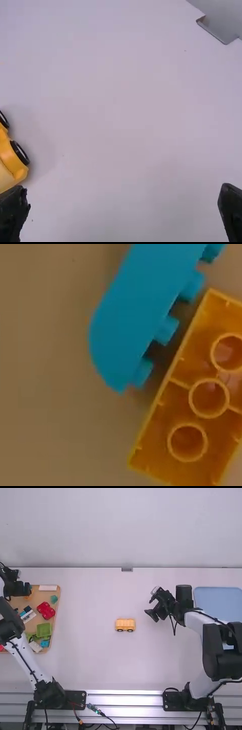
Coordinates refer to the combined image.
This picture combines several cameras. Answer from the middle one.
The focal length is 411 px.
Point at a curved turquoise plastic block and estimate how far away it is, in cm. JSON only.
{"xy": [147, 296], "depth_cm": 12.4}
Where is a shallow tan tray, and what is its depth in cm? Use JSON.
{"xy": [27, 379], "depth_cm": 15.8}
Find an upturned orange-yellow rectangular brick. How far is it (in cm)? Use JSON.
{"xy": [210, 399], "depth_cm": 13.8}
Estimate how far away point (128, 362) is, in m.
0.126
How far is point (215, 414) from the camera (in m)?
0.135
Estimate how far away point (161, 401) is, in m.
0.138
